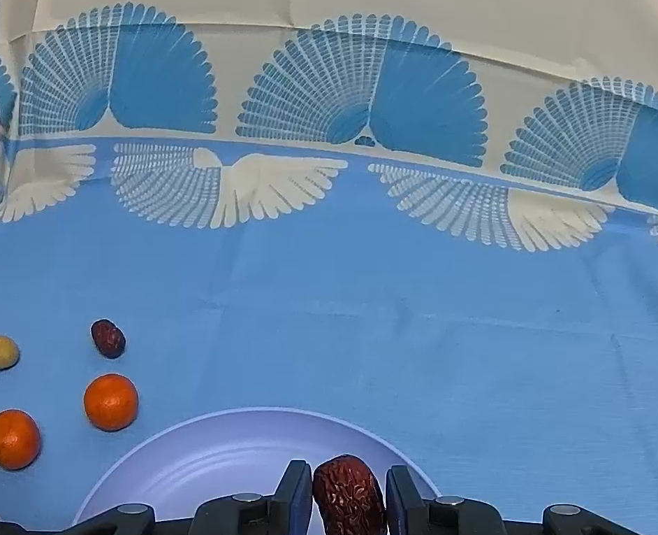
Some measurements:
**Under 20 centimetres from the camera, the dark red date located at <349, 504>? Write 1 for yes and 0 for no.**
1

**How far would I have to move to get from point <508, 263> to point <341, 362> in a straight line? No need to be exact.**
That's roughly 20 centimetres.

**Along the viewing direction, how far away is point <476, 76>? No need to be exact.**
Around 54 centimetres.

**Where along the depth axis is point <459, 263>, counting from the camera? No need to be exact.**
Roughly 45 centimetres from the viewpoint.

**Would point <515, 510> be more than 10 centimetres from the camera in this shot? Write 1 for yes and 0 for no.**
1

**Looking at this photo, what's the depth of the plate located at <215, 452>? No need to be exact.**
About 28 centimetres.

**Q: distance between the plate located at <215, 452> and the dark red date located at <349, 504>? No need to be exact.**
18 centimetres or so.

